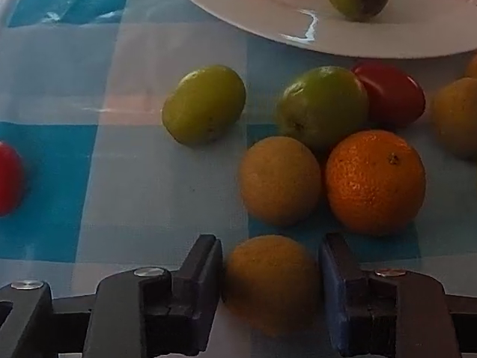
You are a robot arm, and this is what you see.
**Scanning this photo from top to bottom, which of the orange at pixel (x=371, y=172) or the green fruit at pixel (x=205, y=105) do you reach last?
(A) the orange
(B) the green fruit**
(A) the orange

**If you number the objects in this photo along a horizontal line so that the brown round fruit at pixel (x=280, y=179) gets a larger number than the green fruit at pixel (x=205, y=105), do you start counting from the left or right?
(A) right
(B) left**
(B) left

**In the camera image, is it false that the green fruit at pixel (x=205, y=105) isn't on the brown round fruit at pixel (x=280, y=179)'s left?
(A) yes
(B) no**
(A) yes

